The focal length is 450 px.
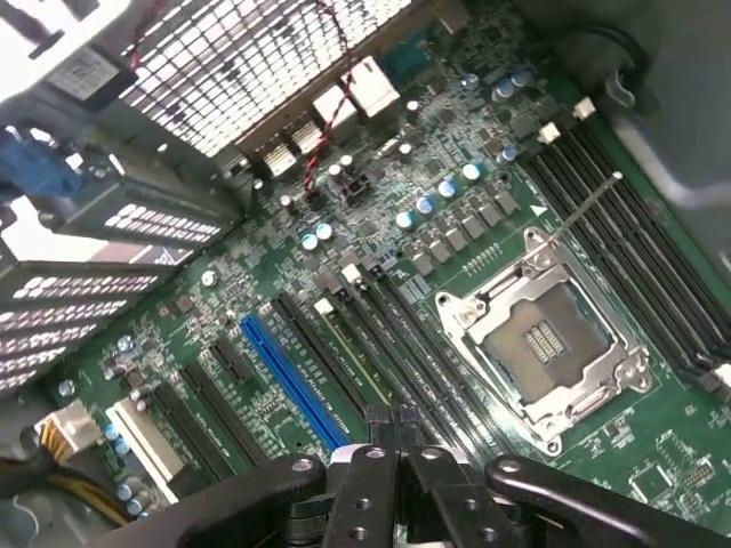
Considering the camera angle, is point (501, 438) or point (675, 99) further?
point (501, 438)

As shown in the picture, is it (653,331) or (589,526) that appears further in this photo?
(653,331)

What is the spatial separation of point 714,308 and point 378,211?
0.578 ft

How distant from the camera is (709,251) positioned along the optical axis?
0.224 metres

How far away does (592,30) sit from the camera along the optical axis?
0.654 ft

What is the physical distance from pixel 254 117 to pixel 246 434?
16.2 centimetres

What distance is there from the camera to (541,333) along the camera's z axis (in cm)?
23.3

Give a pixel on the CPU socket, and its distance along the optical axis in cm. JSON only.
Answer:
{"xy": [549, 343], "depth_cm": 23.3}

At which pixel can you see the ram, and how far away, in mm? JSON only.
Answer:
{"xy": [361, 365], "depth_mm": 237}

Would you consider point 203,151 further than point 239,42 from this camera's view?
Yes

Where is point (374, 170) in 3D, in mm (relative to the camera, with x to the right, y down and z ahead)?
(5, -57, 236)

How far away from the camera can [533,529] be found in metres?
0.094

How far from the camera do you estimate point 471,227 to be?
0.228 m

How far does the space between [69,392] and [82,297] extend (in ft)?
0.295

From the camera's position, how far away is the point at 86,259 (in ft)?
0.530

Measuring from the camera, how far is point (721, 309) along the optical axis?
0.225 meters

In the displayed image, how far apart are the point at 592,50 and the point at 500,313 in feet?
0.433

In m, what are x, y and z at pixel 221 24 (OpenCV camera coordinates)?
(-0.043, -0.077, 0.135)

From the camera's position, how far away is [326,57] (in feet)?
0.628
